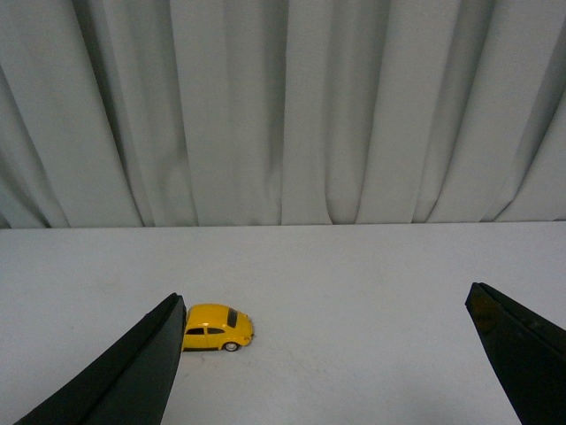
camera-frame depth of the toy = 0.38 meters
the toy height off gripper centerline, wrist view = 0.22 meters down
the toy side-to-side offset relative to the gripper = 0.08 meters left
